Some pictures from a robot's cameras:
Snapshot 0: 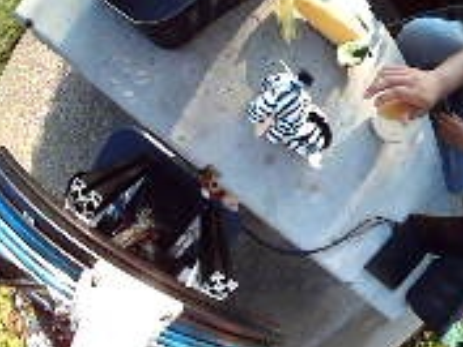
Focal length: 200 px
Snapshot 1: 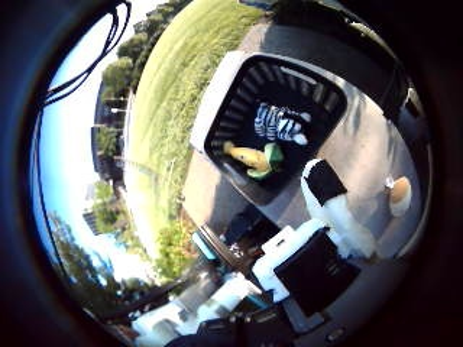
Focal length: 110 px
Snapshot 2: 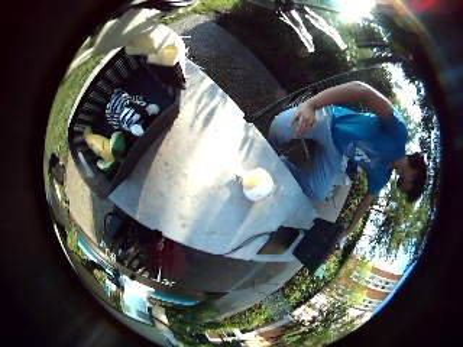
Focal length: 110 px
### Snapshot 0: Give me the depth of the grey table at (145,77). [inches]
roughly 13.3 inches

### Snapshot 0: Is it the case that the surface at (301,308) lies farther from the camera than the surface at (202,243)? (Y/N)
Y

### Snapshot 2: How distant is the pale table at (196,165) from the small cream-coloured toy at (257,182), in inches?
roughly 8.5 inches

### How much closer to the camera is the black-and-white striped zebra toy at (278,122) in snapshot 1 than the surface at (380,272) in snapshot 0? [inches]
9.9 inches

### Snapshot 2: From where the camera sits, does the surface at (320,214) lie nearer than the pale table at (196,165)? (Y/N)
N

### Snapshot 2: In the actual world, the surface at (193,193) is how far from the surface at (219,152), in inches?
roughly 6.8 inches

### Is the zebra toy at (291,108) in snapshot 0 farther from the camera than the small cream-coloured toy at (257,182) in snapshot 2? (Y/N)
N

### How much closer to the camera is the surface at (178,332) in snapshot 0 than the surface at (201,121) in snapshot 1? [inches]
13.2 inches

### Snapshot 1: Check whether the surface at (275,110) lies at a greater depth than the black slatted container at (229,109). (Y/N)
N

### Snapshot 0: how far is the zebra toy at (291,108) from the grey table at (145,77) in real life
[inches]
roughly 10.6 inches

